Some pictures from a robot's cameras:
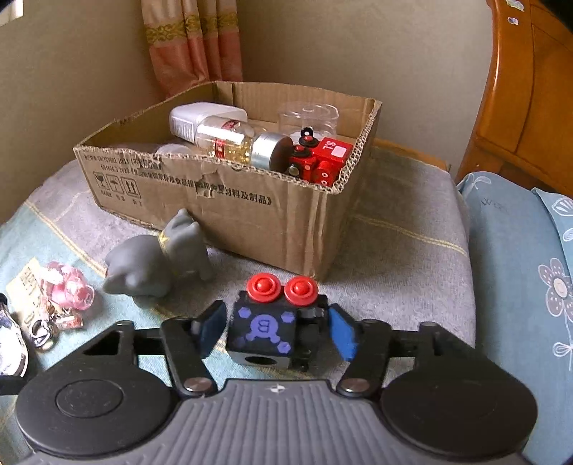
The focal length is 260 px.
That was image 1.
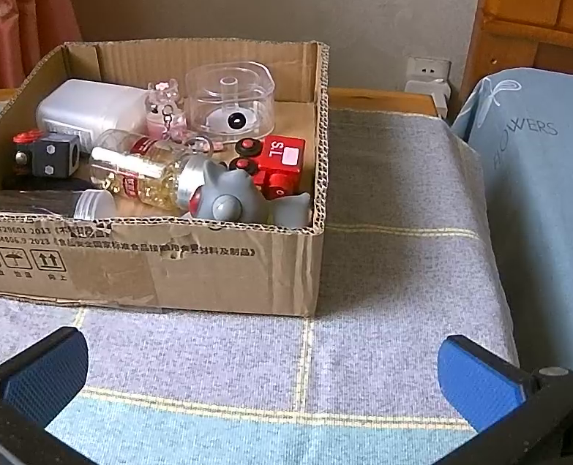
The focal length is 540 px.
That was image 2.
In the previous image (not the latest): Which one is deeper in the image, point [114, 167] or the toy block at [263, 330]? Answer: Comparing point [114, 167] and the toy block at [263, 330], the more distant object is point [114, 167].
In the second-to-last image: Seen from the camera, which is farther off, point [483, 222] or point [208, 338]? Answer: Measured from the camera, the farther of point [483, 222] and point [208, 338] is point [483, 222].
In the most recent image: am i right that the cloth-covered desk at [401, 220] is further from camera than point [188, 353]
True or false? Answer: True
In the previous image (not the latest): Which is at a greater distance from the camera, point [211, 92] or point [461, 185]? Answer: Seen from the camera, of point [211, 92] and point [461, 185] the further one is point [461, 185].
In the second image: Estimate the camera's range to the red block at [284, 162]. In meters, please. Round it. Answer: The red block at [284, 162] sits 0.38 metres from the camera.
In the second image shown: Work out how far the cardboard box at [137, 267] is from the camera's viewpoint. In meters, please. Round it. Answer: The depth of the cardboard box at [137, 267] is 0.31 metres.
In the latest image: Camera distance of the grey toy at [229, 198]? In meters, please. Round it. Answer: Looking through the camera, the grey toy at [229, 198] is about 0.32 metres away.
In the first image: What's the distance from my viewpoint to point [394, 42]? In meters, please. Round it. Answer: Point [394, 42] is at a depth of 0.56 metres.
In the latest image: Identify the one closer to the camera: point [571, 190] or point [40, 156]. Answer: Measured from the camera, the closer of point [571, 190] and point [40, 156] is point [40, 156].
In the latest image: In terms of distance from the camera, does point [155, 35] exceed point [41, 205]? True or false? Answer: True
